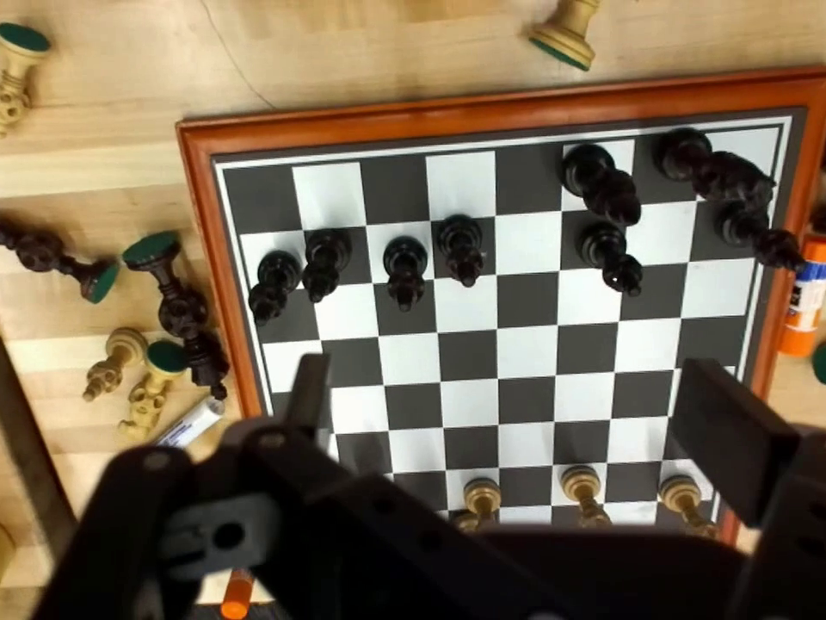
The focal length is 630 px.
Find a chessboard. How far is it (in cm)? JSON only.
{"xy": [506, 375], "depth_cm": 44.0}
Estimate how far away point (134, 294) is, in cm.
43.8
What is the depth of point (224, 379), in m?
0.46
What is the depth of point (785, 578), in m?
0.07
